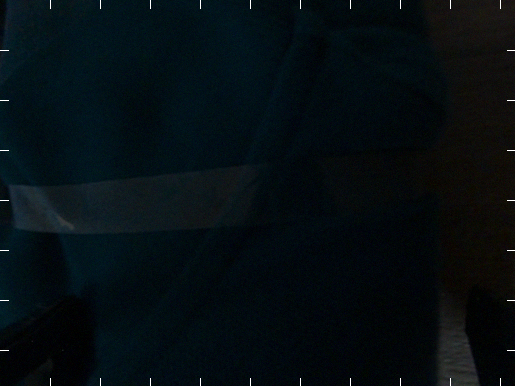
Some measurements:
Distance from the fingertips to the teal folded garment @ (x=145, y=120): 0.057 m.
